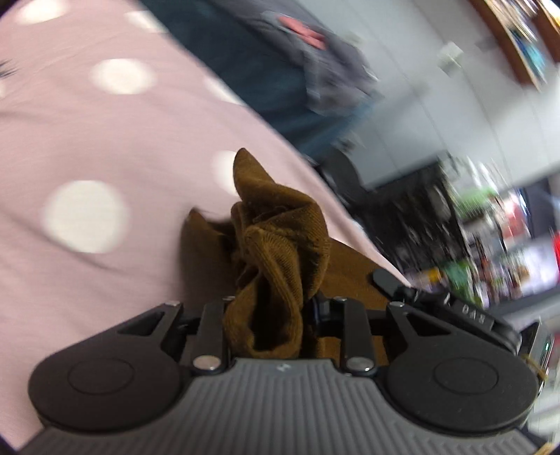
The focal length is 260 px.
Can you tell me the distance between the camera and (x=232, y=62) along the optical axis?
62.2 cm

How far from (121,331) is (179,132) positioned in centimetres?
22.7

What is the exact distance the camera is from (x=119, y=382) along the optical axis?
4.6cm

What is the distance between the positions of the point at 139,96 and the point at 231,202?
0.511 feet

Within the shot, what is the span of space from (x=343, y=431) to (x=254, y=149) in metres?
0.32

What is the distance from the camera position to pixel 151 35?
257mm

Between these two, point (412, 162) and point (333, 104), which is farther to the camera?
point (412, 162)

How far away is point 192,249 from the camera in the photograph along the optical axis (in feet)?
0.68

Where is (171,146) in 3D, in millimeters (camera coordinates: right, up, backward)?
(-109, 79, -231)

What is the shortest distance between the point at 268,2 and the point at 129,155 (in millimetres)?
723

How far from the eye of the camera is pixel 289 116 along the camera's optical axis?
2.287 feet

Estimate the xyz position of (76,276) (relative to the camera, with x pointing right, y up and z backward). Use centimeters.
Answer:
(-14.0, -3.4, -13.3)

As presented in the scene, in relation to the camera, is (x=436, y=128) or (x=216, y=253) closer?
(x=216, y=253)

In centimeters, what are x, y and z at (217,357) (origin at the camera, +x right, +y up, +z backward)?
(-1.8, -3.6, -6.3)

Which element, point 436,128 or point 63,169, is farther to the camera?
point 436,128

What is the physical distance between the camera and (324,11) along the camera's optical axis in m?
0.96

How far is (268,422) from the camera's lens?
0.137 ft

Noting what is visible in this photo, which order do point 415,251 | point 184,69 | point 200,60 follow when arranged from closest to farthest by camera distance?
point 184,69 < point 200,60 < point 415,251

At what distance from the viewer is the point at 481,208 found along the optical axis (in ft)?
2.66

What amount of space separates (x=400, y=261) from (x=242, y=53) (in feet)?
3.06

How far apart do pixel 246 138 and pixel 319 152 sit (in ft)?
1.89

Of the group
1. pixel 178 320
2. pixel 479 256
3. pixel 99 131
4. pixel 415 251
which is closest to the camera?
pixel 178 320

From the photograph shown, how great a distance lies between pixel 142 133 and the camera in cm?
21.0
